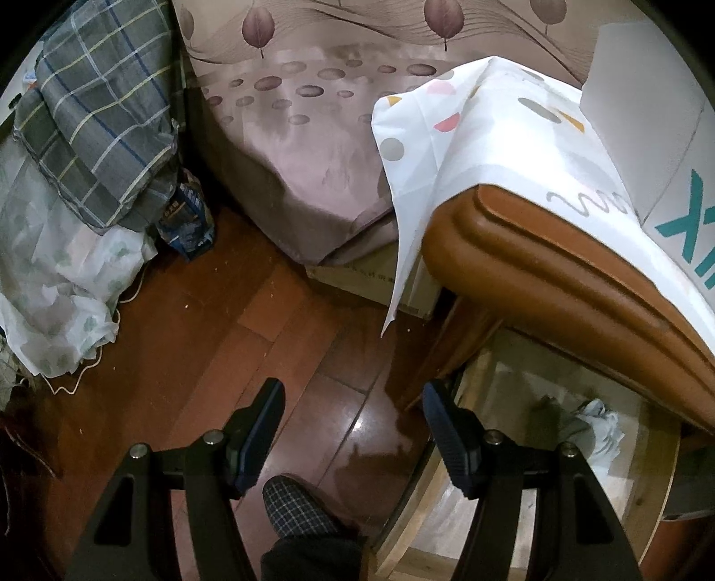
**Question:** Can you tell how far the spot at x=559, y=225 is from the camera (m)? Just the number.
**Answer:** 0.074

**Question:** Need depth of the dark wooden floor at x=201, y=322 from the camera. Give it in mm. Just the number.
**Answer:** 641

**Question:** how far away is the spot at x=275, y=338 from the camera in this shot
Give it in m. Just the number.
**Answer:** 0.611

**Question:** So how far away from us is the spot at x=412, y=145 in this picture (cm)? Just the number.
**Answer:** 31.5

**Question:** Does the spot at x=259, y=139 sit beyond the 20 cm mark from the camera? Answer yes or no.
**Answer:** Yes.

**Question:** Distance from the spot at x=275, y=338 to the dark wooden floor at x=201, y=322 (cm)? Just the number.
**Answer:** 22.4

